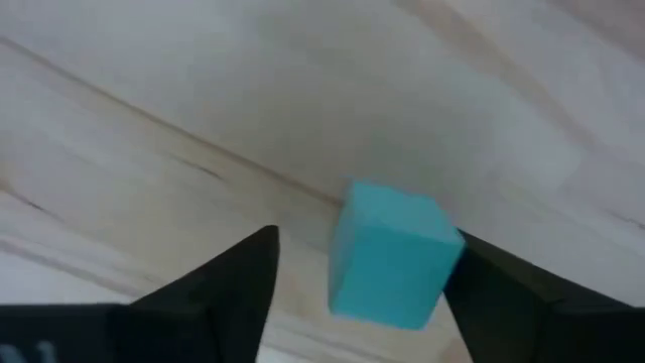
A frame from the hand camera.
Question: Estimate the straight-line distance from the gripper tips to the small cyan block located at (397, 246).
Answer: Around 0.026 metres to the small cyan block located at (397, 246).

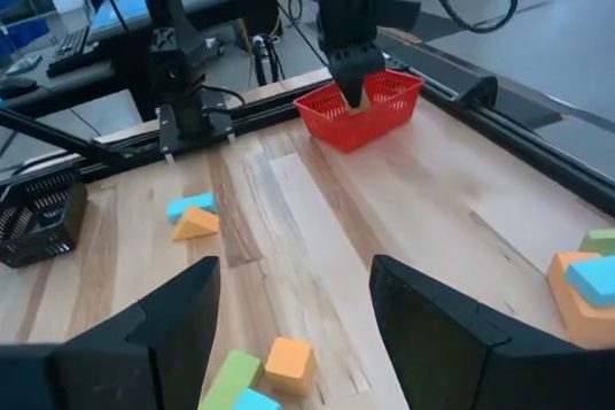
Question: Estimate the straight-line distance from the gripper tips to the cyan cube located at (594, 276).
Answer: Around 0.267 metres to the cyan cube located at (594, 276).

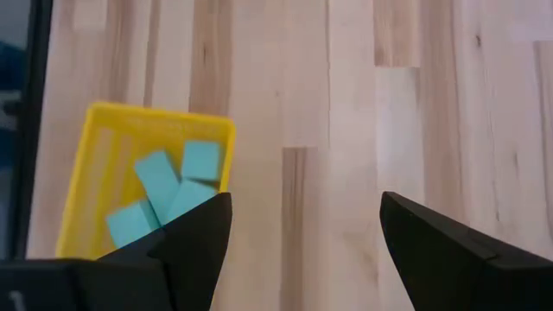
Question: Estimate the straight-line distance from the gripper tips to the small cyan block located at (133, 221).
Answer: Around 0.181 metres to the small cyan block located at (133, 221).

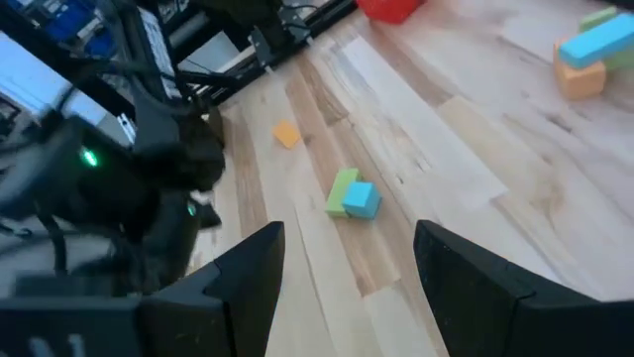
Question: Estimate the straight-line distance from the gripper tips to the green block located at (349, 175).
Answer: Around 0.292 metres to the green block located at (349, 175).

